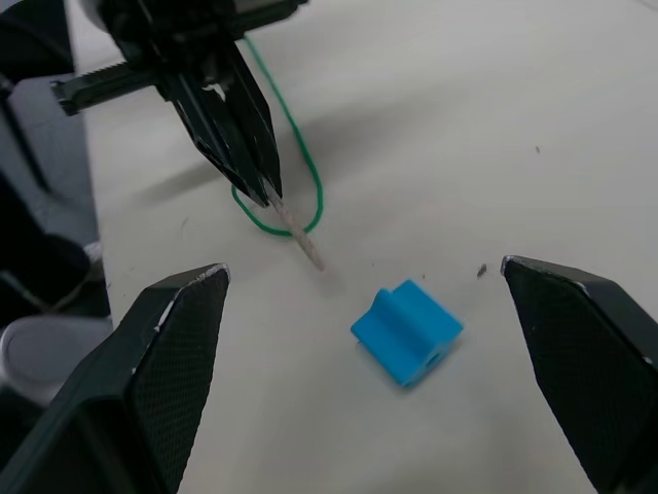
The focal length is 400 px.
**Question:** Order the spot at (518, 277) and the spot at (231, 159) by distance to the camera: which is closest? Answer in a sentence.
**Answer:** Between the spot at (518, 277) and the spot at (231, 159), the one more in the foreground is the spot at (518, 277).

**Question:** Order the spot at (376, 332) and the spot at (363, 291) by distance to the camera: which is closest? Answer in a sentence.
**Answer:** Between the spot at (376, 332) and the spot at (363, 291), the one more in the foreground is the spot at (376, 332).

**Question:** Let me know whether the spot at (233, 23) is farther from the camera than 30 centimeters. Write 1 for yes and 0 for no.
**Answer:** 0

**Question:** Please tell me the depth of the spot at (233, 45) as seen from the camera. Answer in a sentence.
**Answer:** The camera's distance to the spot at (233, 45) comes out to 17.5 centimeters.

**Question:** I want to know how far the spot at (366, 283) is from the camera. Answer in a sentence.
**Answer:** Looking through the camera, the spot at (366, 283) is about 18.0 centimeters away.

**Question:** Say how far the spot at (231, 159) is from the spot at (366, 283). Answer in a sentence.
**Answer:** The 3D distance between the spot at (231, 159) and the spot at (366, 283) comes to 7.8 centimeters.

